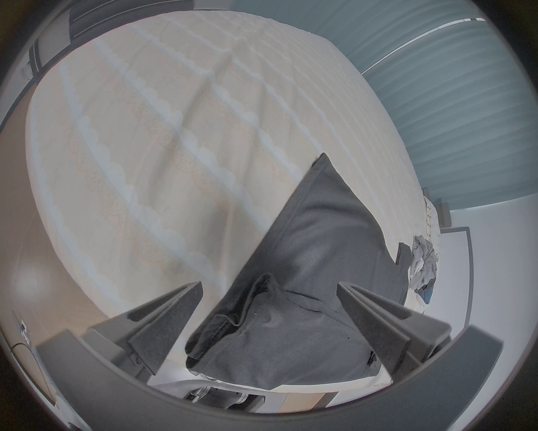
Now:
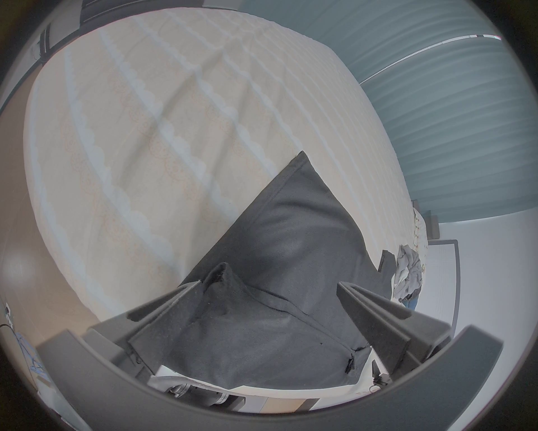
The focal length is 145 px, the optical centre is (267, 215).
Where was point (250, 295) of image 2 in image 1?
[287, 299]
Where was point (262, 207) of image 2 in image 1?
[292, 213]
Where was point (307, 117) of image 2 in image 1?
[321, 116]
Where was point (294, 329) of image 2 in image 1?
[325, 327]
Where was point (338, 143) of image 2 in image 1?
[352, 139]
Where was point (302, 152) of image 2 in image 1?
[323, 154]
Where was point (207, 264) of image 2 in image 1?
[247, 275]
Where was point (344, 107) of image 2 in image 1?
[352, 101]
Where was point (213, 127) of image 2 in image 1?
[236, 135]
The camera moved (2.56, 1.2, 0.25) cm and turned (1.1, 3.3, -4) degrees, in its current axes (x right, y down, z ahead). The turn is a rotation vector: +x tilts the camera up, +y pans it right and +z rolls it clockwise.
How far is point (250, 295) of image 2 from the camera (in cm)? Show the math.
Match in image 1: (287, 299)
Lens distortion: too large to triangulate
Estimated depth ≈ 14.3 cm
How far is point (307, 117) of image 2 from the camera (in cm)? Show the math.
Match in image 1: (321, 116)
Lens distortion: too large to triangulate
Estimated depth ≈ 24.6 cm
